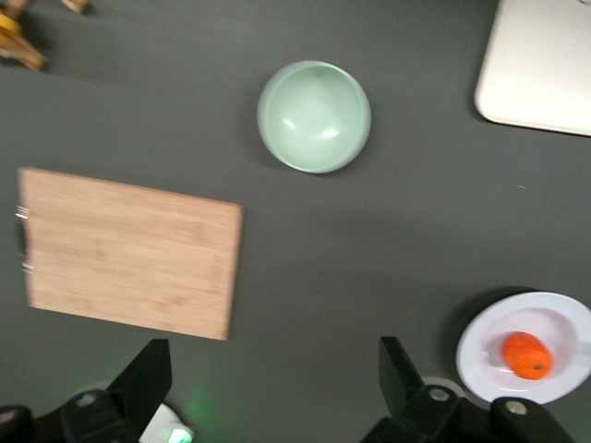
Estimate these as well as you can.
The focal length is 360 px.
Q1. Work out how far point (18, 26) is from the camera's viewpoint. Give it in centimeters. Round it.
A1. 48 centimeters

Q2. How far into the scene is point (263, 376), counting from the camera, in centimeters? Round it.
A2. 64 centimeters

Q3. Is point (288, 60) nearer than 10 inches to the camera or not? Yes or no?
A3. no

